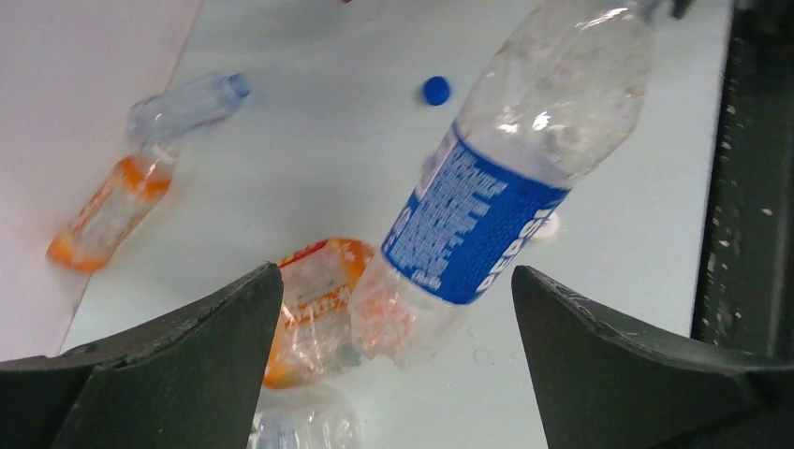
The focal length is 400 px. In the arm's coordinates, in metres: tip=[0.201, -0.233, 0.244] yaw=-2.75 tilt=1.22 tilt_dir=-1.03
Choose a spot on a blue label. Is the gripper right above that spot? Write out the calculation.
Blue label: pixel (475, 210)
Going straight down, the gripper lands at: (434, 292)
Gap right in the image ≈ 0.027 m
Gap up in the image ≈ 0.029 m
Image right, in the arm's axes = (cos(yaw), sin(yaw)) = (cos(-2.75), sin(-2.75)) = (-0.924, -0.382)
Image up, in the arm's axes = (-sin(yaw), cos(yaw)) = (0.382, -0.924)
Move = gap right × image right + gap up × image up = 0.027 × (-0.924, -0.382) + 0.029 × (0.382, -0.924) = (-0.014, -0.037) m
Target = tip + move = (0.201, -0.233) + (-0.014, -0.037) = (0.187, -0.270) m
Distance to move = √((-0.014)² + (-0.037)²) = 0.040 m
Lined up (within 0.02 m)? 0.040 ≥ 0.02, so no
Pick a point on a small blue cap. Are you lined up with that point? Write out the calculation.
Small blue cap: pixel (436, 84)
Going straight down, the gripper lands at: (434, 292)
Gap right in the image ≈ -0.040 m
Gap up in the image ≈ 0.248 m
Image right, in the arm's axes = (cos(yaw), sin(yaw)) = (cos(-2.75), sin(-2.75)) = (-0.924, -0.382)
Image up, in the arm's axes = (-sin(yaw), cos(yaw)) = (0.382, -0.924)
Move = gap right × image right + gap up × image up = -0.040 × (-0.924, -0.382) + 0.248 × (0.382, -0.924) = (0.132, -0.214) m
Target = tip + move = (0.201, -0.233) + (0.132, -0.214) = (0.333, -0.447) m
Distance to move = √(0.132² + (-0.214)²) = 0.251 m
Lined up (within 0.02 m)? 0.251 ≥ 0.02, so no
